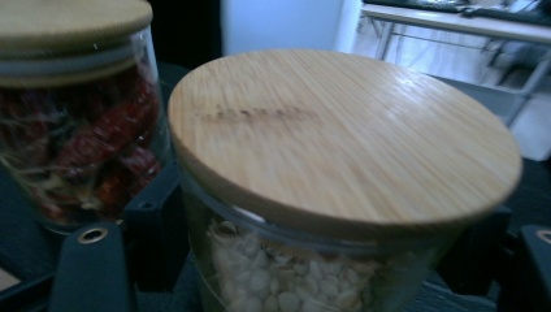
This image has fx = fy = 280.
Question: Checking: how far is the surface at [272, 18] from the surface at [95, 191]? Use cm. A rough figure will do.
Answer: 172 centimetres

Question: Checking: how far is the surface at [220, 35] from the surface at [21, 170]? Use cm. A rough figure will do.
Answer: 187 centimetres

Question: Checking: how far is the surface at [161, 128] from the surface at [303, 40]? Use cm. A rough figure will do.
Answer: 166 centimetres

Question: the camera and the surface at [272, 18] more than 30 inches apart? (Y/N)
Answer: Y

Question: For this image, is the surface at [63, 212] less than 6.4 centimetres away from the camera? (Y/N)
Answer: N

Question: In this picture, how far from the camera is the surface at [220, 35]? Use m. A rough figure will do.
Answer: 1.79 metres

